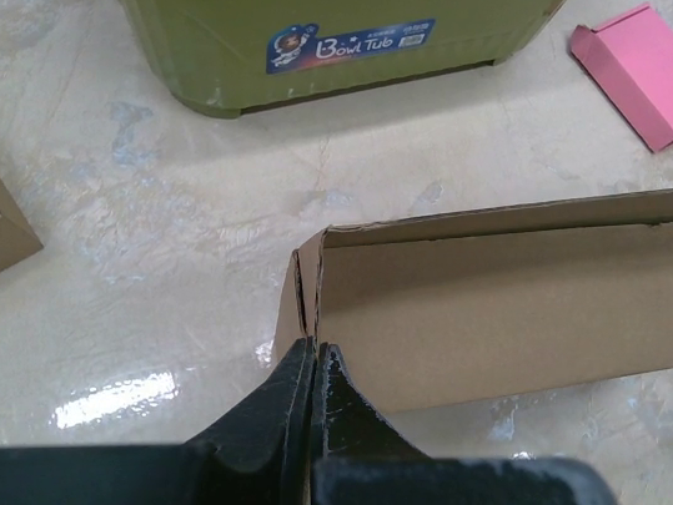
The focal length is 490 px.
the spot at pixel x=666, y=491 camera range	347 mm
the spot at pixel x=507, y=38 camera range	395 mm
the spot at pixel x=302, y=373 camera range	113 mm
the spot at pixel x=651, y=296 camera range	188 mm
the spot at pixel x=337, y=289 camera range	170 mm
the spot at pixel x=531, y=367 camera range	172 mm
